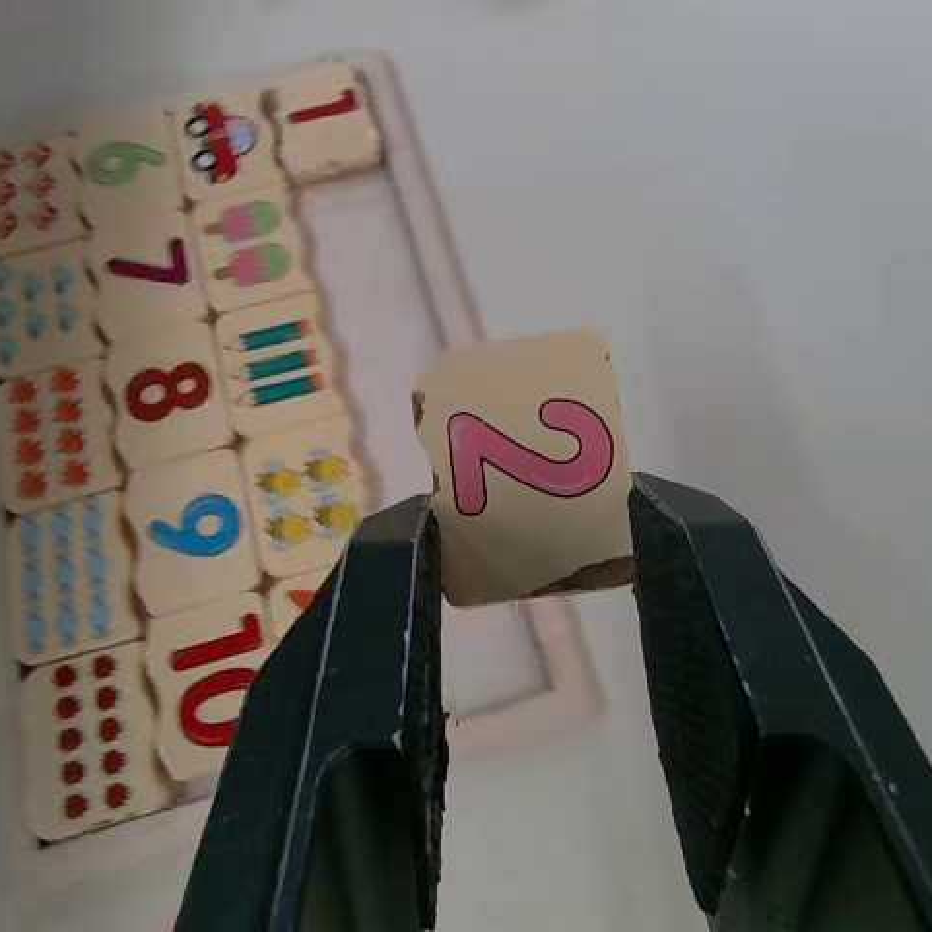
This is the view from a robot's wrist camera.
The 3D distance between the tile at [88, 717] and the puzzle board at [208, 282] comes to four inches.
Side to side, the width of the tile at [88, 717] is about one inch.
